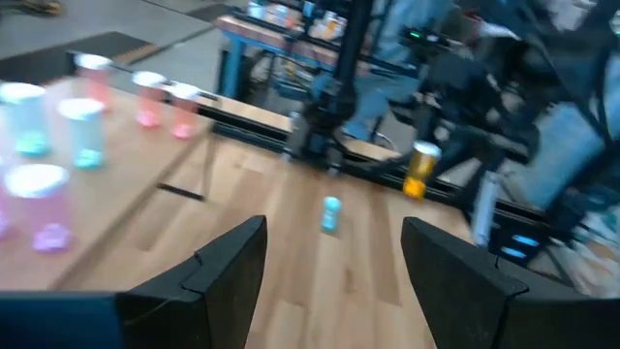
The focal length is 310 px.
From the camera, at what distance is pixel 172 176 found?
0.535 meters

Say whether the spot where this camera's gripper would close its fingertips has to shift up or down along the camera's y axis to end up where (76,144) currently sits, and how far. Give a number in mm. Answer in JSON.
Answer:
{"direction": "up", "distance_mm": 49}

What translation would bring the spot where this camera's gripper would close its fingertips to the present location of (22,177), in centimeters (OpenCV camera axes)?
(-18.9, -1.9, 8.2)

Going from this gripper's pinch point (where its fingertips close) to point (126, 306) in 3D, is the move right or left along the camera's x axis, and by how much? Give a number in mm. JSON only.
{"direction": "left", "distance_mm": 31}

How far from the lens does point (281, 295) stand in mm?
414

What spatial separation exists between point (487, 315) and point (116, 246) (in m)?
0.447

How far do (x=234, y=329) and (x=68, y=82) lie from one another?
0.474 metres

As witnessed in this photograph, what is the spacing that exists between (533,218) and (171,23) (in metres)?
4.358

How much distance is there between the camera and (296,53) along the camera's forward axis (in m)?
1.592

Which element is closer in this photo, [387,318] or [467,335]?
[467,335]

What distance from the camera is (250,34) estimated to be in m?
1.567

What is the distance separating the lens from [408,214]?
0.642m

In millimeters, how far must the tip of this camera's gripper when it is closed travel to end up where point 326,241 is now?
415

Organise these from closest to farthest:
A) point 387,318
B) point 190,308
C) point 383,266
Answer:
1. point 190,308
2. point 387,318
3. point 383,266

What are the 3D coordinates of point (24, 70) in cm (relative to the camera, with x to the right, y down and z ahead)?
(-203.7, -75.7, 220.2)

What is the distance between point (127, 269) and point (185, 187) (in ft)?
0.565

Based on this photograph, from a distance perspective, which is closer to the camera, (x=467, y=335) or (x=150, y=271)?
(x=467, y=335)

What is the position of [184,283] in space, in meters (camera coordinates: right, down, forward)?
(-0.025, 0.021, 0.061)

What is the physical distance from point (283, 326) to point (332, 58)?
1425 mm

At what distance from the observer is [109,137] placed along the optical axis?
33.6 centimetres

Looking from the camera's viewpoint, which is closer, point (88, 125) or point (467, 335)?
point (467, 335)

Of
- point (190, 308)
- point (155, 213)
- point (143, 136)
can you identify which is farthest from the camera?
point (155, 213)

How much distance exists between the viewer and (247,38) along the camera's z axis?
1.582 metres

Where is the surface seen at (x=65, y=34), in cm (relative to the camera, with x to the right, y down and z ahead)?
(-223.7, -129.4, 281.4)

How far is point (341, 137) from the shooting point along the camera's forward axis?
69.1 centimetres

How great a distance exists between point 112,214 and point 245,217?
10.13 inches

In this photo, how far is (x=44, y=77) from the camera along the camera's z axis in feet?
7.231
